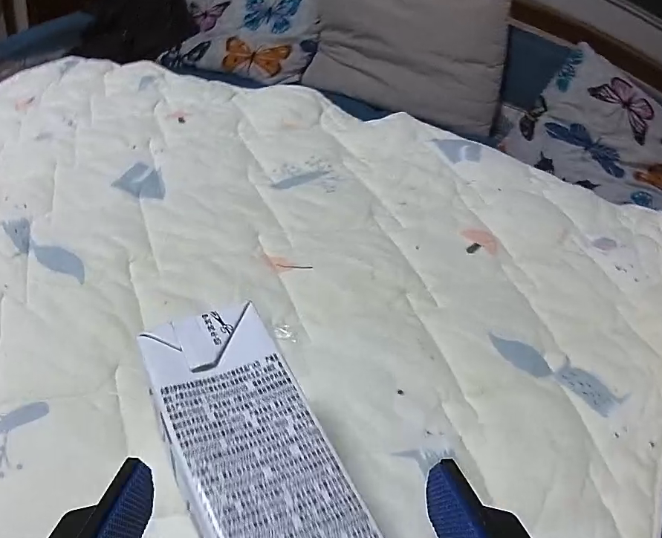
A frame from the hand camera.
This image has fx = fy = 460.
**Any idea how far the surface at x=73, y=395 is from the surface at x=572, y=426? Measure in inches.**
9.7

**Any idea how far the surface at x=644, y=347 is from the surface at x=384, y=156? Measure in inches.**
9.6

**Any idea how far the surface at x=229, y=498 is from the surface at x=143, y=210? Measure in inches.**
9.1

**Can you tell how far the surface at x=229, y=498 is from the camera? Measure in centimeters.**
9.8

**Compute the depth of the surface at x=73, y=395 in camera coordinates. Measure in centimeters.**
17.7

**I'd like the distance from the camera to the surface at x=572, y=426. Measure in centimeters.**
20.5

